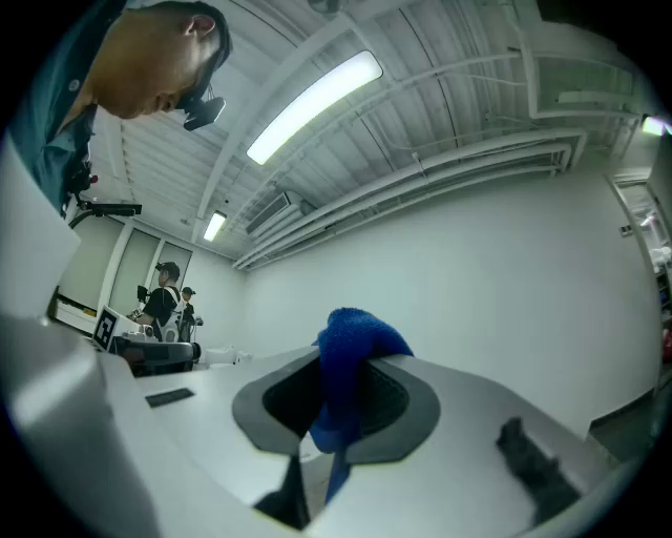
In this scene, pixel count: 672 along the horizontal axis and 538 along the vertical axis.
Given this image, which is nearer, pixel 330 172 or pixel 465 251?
pixel 465 251

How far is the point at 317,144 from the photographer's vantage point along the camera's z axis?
1.650 metres

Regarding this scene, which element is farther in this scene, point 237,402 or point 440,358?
point 440,358

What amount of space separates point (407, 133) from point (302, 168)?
1.425m

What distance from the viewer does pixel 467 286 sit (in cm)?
139.4

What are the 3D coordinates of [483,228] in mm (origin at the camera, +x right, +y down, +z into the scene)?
(1662, -453, 1416)

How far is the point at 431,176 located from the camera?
1.564m

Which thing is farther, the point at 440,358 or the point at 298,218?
the point at 298,218

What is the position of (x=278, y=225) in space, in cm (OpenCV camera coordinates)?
(-104.5, -75.0, 263.9)

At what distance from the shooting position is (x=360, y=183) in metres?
2.267

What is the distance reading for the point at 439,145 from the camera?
1.515 meters

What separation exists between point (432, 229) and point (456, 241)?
33.4 cm

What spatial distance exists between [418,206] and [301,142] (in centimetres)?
172.8

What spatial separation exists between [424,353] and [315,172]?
2.652m

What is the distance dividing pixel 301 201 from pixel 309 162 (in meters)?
0.671

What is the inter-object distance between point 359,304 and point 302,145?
83.39 inches

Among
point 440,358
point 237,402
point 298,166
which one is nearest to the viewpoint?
point 237,402

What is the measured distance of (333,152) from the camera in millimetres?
1781

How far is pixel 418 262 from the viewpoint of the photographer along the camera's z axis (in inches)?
70.63

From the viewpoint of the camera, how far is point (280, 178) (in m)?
2.050

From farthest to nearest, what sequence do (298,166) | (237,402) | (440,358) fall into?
(298,166) → (440,358) → (237,402)

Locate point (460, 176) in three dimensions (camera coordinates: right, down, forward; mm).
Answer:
(1561, -1179, 1566)

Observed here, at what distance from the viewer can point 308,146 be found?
1.662m
